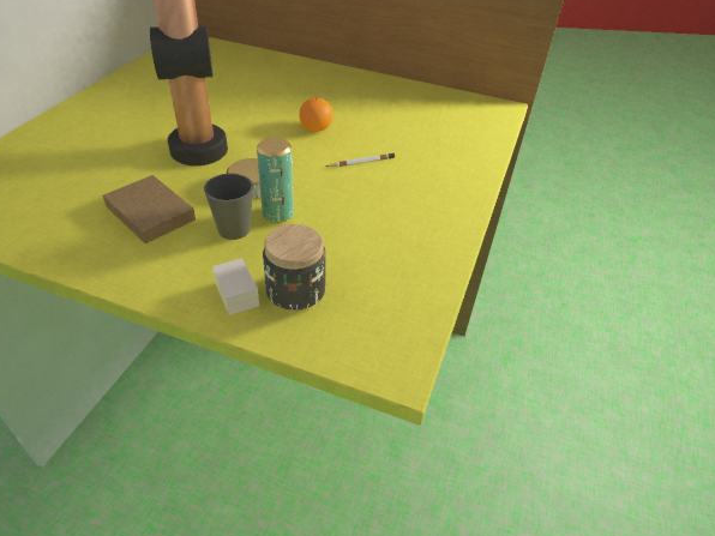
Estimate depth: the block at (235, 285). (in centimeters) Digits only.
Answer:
75.2
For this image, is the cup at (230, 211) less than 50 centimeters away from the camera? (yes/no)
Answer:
no
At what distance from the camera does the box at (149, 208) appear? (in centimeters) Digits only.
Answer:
88.2
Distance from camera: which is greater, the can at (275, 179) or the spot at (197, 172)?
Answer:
spot at (197, 172)
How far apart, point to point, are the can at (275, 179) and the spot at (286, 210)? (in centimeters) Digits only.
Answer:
6.6
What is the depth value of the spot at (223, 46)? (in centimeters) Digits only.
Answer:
142.7
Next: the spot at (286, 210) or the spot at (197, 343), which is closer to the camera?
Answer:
spot at (197, 343)
